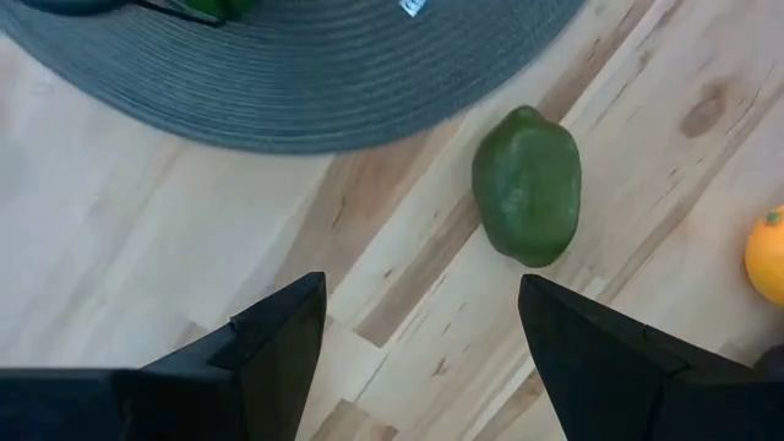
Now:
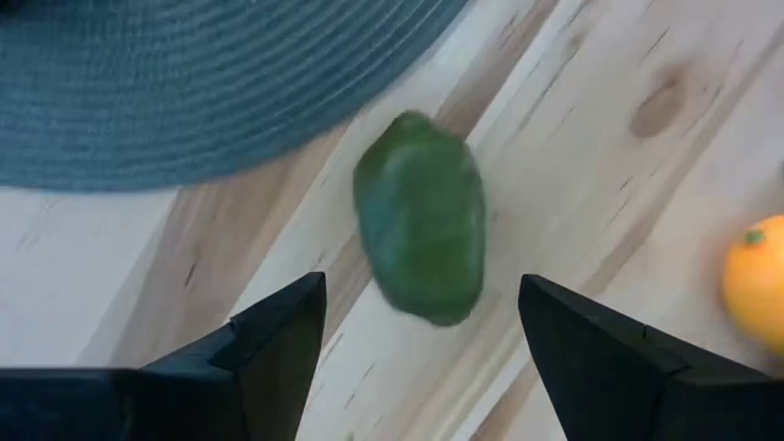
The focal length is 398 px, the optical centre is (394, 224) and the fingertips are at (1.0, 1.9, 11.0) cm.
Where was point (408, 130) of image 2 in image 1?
[525, 118]
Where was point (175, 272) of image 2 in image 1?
[326, 218]
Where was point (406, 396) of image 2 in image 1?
[490, 328]
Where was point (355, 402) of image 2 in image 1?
[450, 331]
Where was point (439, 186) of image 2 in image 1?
[552, 159]
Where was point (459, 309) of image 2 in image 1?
[551, 255]
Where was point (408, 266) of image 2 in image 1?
[524, 216]
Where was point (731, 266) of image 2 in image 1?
[754, 240]
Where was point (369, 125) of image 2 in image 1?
[485, 112]
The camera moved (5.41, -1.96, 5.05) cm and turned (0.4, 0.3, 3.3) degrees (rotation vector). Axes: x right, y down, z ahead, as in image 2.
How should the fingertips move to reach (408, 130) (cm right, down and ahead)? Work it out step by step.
Same point in image 1: (525, 118)
Lens distortion: small
With the camera's turn undone = (525, 118) rotated by (-0.4, -0.3, -3.3) degrees = (516, 114)
Shift in x = 516 - 408 = 108 px
Pixels from centre = 516 - 394 = 122 px
Depth = (focal length × move right - pixels from centre × move ahead) / shift = (398 × 5.41 - 122 × 5.05) / 108 = (2153.18 - 616.1) / 108 = 1537.08 / 108 = 14.2 cm
Right of the camera = (x - centre x) × depth / focal length = (408 - 394) × 14.2 / 398 = 0.5 cm
Down from the camera = (y - centre y) × depth / focal length = (130 - 224) × 14.2 / 398 = -3.4 cm
From the fingertips = (right, down, depth) - fingertips = (0.5, -3.4, 14.2) - (1.0, 1.9, 11.0) = (-0.5, -5.3, 3.2) cm
Between the fingers? no
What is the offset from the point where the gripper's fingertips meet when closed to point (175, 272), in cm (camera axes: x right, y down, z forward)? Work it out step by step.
Same point in image 1: (326, 218)
Lens distortion: small
With the camera's turn undone = (326, 218) rotated by (-0.4, -0.3, -3.3) degrees = (324, 225)
Shift in x = 324 - 175 = 149 px
Pixels from centre = 324 - 394 = -70 px
Depth = (focal length × move right - pixels from centre × move ahead) / shift = (398 × 5.41 - (-70) × 5.05) / 149 = (2153.18 - (-353.5)) / 149 = 2506.68 / 149 = 16.8 cm
Right of the camera = (x - centre x) × depth / focal length = (175 - 394) × 16.8 / 398 = -9.2 cm
Down from the camera = (y - centre y) × depth / focal length = (272 - 224) × 16.8 / 398 = 2.0 cm
From the fingertips = (right, down, depth) - fingertips = (-9.2, 2.0, 16.8) - (1.0, 1.9, 11.0) = (-10.2, 0.1, 5.8) cm
Between the fingers? no
